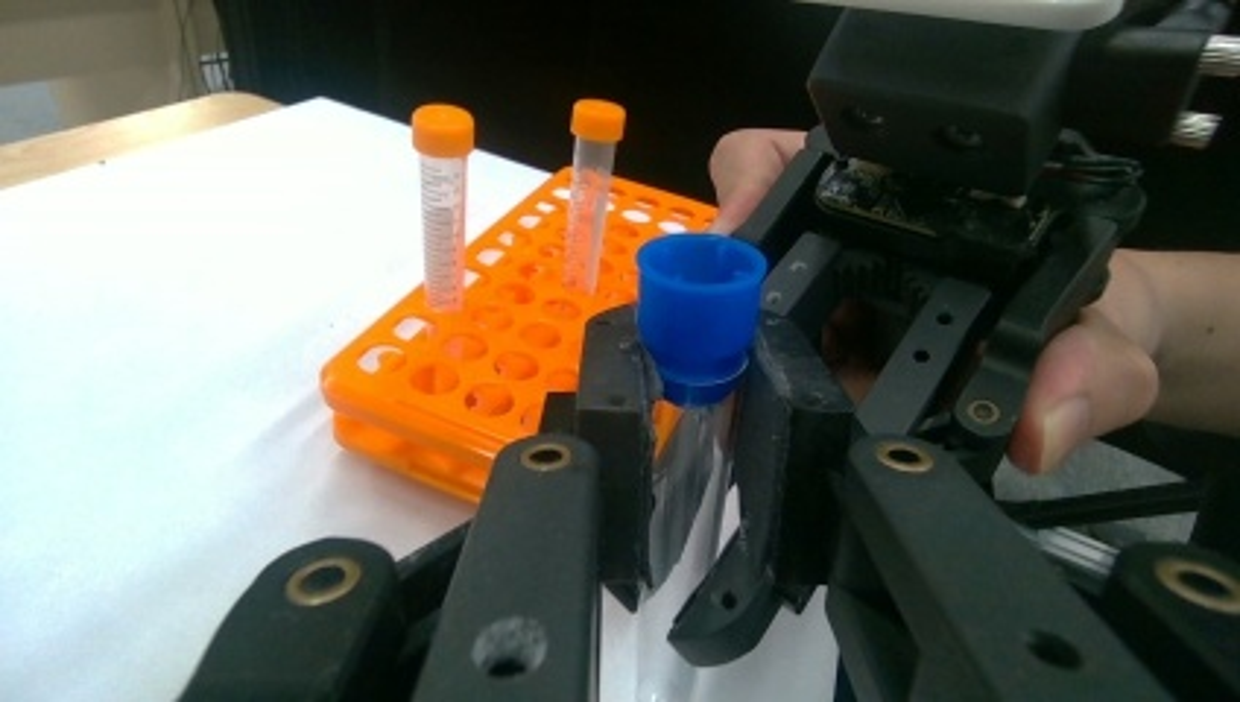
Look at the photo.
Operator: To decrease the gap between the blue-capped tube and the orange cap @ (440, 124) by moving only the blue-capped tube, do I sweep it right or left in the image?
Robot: left
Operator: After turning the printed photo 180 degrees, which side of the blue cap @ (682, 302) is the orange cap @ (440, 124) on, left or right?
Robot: right
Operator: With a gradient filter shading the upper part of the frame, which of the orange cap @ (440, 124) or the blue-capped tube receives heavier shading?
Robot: the orange cap
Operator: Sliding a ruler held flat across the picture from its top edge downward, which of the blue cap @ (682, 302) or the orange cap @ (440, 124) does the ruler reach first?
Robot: the orange cap
